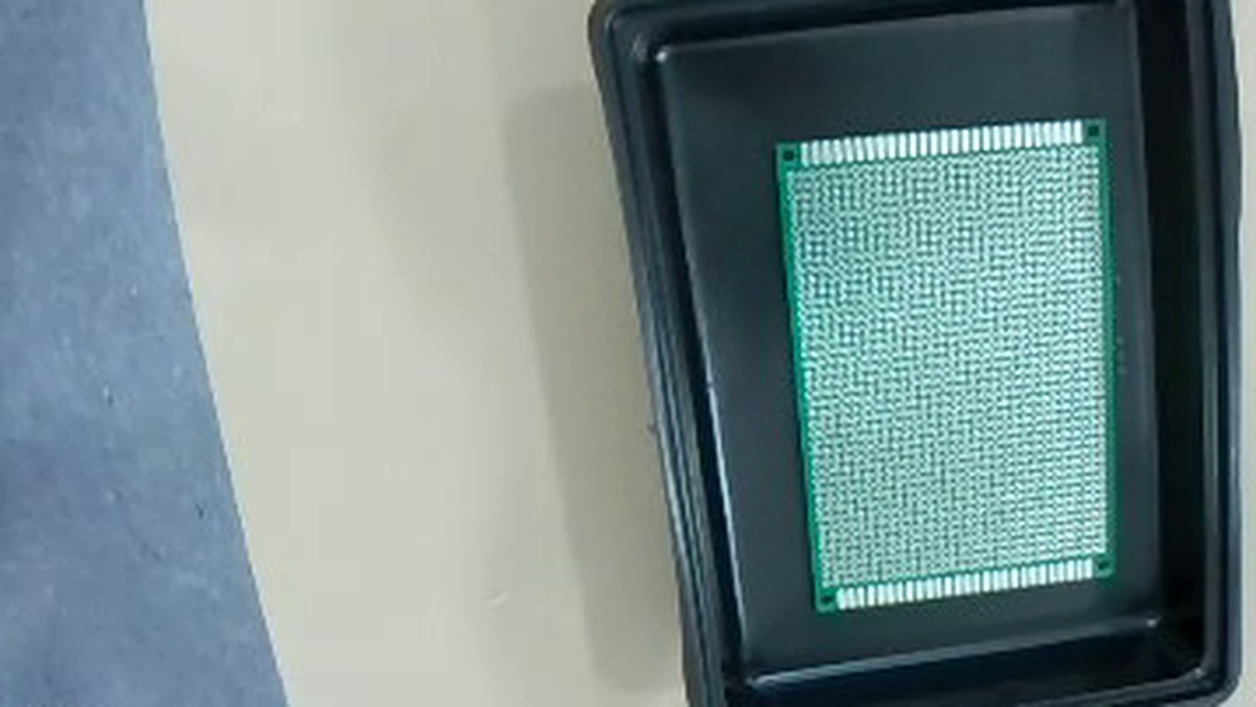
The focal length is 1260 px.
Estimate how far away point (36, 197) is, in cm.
110.6
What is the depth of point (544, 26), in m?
0.278
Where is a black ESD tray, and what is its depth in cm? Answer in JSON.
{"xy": [732, 61], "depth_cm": 27.9}
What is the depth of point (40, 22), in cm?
105.6
